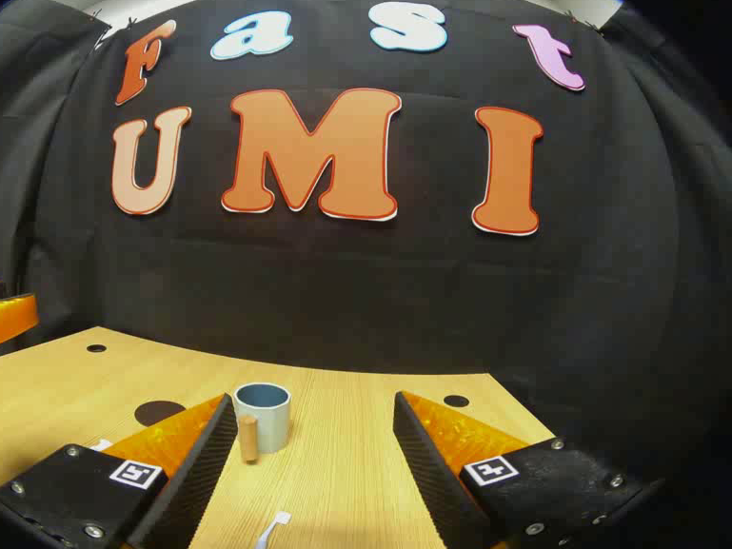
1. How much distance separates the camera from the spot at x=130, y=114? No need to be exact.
0.54 meters
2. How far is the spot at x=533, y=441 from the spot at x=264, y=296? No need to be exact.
0.66 meters
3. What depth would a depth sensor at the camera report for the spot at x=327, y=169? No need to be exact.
0.58 meters
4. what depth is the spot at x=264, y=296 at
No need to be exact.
0.65 meters
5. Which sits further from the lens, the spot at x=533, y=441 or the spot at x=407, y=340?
the spot at x=407, y=340
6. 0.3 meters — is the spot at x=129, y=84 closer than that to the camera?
no
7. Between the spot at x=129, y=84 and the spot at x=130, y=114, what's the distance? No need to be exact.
0.15 meters
